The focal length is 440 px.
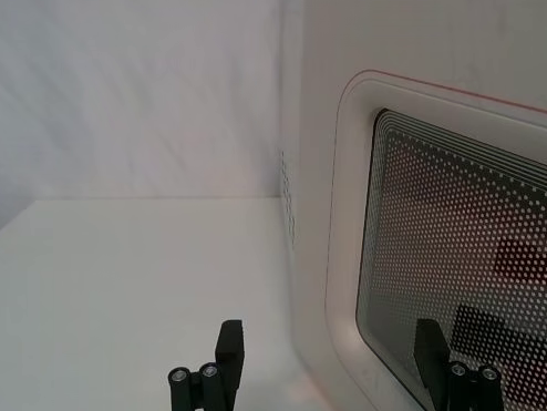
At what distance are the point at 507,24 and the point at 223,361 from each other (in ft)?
0.47

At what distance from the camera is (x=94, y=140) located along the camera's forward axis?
540mm

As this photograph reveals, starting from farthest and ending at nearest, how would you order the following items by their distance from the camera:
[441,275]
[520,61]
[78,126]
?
1. [78,126]
2. [441,275]
3. [520,61]

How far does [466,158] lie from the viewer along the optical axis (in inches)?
6.09

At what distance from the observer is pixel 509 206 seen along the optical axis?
14.3 centimetres

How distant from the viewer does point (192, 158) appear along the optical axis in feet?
1.82

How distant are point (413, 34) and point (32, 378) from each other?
327 mm

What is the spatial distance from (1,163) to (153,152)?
0.588ft

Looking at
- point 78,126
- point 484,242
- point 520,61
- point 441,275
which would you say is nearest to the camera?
point 520,61

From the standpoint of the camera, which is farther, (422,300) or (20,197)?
(20,197)

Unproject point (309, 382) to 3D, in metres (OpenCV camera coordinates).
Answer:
(0.026, 0.125, 0.316)

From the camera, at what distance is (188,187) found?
569 mm

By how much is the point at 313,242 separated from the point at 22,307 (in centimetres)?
26.9

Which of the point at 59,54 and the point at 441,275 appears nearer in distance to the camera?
the point at 441,275

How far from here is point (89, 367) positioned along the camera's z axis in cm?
32.8

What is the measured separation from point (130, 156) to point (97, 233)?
4.28 inches

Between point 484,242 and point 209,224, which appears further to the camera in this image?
point 209,224

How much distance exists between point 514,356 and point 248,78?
0.43m

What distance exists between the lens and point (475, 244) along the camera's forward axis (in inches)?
6.27

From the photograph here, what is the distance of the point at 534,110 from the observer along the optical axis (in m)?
0.11

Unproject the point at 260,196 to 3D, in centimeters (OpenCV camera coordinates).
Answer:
(-1.6, -1.2, 57.7)

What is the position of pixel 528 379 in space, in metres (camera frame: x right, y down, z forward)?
(0.088, 0.060, 0.148)

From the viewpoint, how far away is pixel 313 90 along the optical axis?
226mm
